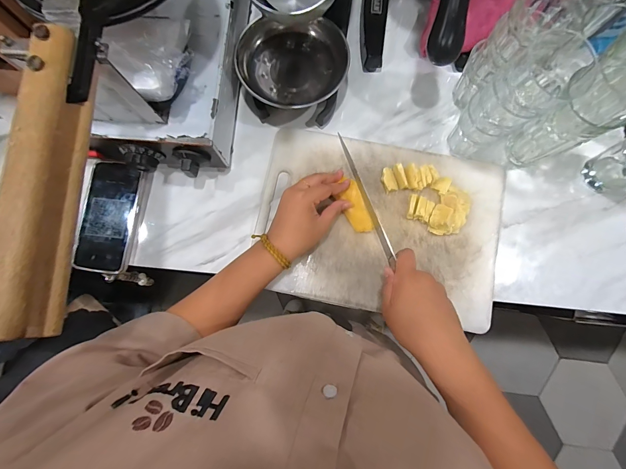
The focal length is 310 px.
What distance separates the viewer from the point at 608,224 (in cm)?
46.1

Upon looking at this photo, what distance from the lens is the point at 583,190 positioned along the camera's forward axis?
0.47m

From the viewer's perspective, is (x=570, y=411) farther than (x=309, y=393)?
Yes

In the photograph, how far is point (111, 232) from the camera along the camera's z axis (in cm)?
45.7

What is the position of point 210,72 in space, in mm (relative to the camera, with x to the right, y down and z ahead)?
(-135, -215, 412)

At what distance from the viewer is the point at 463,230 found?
0.46 metres

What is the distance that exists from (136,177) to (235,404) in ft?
1.25

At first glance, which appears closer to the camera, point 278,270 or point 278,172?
point 278,270

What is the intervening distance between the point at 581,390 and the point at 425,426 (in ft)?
5.19

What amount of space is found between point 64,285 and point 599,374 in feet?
6.09

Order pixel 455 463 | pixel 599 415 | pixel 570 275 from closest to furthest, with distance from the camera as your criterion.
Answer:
pixel 455 463 < pixel 570 275 < pixel 599 415

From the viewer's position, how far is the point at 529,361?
52.34 inches

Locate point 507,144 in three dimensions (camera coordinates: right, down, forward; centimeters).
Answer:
(30.0, -14.0, 48.2)

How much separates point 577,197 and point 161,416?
585 millimetres

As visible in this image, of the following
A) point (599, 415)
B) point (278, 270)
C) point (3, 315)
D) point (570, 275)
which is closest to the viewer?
point (3, 315)

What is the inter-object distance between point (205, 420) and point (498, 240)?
0.44m

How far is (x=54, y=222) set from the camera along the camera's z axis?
23.8 centimetres

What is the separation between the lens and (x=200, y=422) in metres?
0.21

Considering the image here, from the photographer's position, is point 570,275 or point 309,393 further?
point 570,275

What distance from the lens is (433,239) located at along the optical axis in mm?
455

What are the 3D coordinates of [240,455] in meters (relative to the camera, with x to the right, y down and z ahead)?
(-0.046, 0.139, 0.197)

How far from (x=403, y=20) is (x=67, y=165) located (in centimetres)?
54.3

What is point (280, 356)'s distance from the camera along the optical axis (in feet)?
0.90
